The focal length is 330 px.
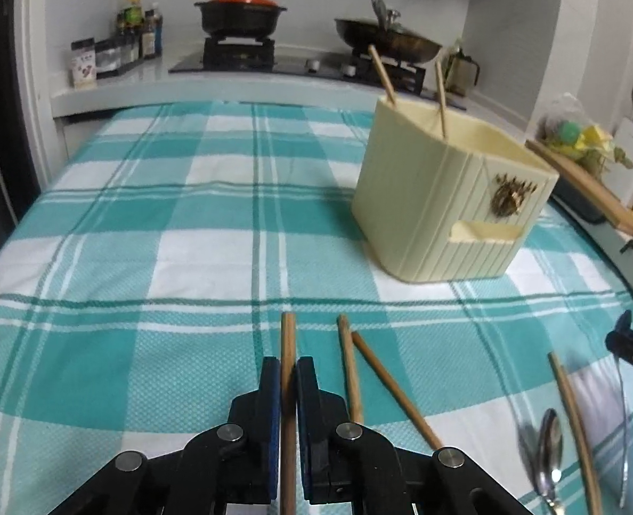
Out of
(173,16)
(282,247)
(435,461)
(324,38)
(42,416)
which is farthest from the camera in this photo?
(324,38)

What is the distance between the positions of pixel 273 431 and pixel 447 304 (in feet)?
0.730

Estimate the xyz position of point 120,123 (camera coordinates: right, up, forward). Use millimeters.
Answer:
(-332, 242, 465)

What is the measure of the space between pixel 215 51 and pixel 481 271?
2.550 feet

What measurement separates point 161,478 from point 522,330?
30.0cm

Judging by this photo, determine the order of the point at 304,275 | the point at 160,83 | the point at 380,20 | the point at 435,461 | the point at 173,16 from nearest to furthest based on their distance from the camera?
the point at 435,461 < the point at 304,275 < the point at 160,83 < the point at 380,20 < the point at 173,16

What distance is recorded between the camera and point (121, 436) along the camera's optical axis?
0.133m

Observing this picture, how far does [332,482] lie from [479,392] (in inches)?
7.22

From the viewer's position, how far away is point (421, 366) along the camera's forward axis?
0.683ft

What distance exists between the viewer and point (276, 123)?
1.708 feet

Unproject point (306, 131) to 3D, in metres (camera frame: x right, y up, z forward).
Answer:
(-0.014, 0.208, 0.515)

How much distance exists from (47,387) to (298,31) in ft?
3.962

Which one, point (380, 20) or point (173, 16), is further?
point (173, 16)

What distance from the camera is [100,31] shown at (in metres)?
0.589

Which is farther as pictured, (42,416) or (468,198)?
(468,198)

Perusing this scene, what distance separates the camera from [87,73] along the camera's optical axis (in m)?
0.489

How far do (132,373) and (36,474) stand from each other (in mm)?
90

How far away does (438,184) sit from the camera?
0.703 ft

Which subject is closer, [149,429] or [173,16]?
[149,429]

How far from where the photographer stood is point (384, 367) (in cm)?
20.0

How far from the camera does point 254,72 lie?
2.056 feet

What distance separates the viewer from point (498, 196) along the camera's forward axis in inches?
8.78

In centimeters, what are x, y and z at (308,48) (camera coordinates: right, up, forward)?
(-1.1, 75.0, 100.9)
